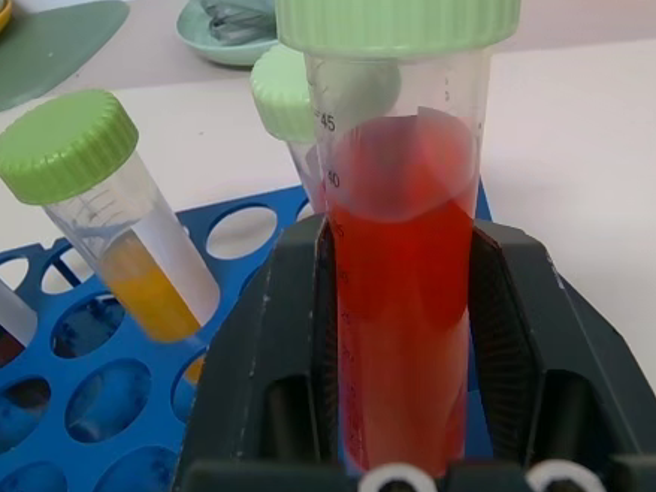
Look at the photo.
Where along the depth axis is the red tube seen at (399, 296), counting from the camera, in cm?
approx. 9.1 cm

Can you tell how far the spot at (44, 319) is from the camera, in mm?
approx. 203 mm

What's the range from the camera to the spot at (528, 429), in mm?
approx. 70 mm

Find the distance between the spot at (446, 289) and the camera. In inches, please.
approx. 3.6 in

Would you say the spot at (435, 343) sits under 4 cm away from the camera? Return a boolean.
false

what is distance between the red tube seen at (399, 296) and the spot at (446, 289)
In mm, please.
approx. 7 mm

